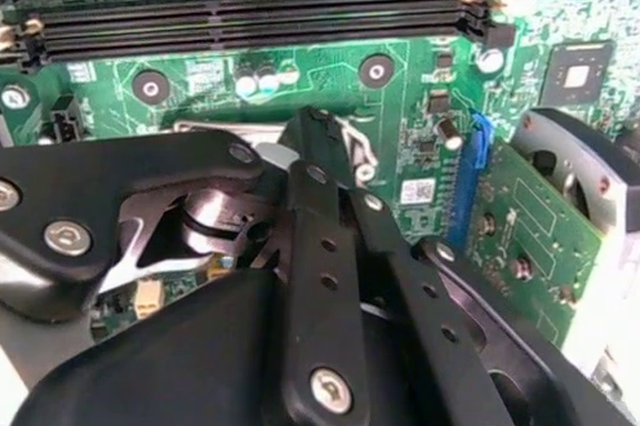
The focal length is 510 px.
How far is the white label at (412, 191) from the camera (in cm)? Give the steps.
Physical size ≈ 1.3 cm
Endpoints: (401, 191), (434, 191)
Apparent size = 434 − 401 = 33 px
Distance = focal length × physical size ÷ apparent size = 510 × 1.3 ÷ 33 = 20.1 cm
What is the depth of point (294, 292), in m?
0.077
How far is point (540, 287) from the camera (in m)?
0.153
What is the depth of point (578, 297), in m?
0.135
